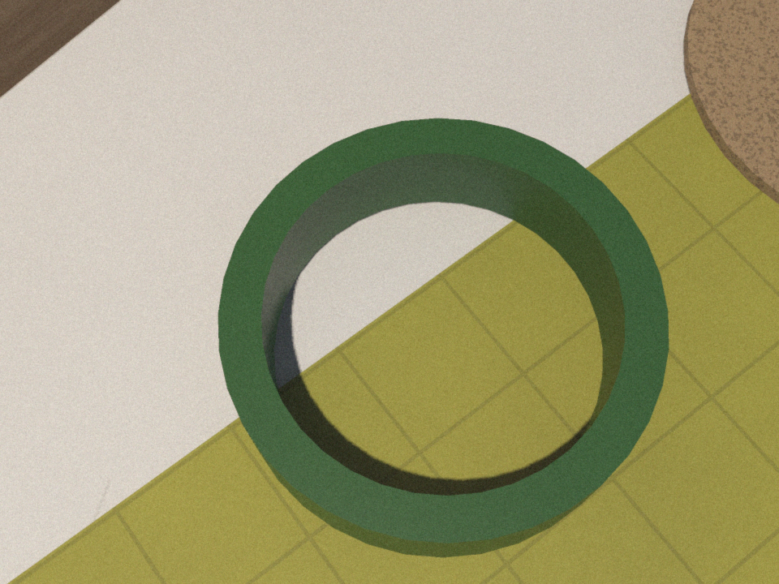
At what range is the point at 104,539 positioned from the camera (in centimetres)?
21.3

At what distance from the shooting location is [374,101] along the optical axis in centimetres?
25.5

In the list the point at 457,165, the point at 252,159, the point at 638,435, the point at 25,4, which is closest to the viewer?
the point at 638,435

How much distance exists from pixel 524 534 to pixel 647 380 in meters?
0.04

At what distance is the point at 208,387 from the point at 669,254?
0.11 metres

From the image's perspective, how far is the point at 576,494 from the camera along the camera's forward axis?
192mm

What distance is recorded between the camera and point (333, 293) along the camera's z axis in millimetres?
235

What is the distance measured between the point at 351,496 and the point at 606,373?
0.07 m

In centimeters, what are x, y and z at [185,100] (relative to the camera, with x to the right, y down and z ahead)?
(-5.3, -5.0, 25.5)

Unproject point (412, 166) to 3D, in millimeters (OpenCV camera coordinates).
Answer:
(5, -29, 225)

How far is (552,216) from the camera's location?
0.23m

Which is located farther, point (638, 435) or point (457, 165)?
point (457, 165)

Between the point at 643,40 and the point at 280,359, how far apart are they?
12.8 cm

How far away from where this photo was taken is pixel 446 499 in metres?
0.19

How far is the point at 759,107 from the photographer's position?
0.810ft

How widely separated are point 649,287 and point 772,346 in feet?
0.14

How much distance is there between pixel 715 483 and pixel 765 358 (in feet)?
0.11

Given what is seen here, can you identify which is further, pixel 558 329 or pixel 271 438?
pixel 558 329

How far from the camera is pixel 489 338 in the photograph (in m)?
0.23

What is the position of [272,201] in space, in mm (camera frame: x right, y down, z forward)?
(-26, -20, 216)

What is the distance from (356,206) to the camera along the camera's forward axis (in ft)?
0.77

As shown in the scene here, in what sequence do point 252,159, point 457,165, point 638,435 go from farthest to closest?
point 252,159
point 457,165
point 638,435
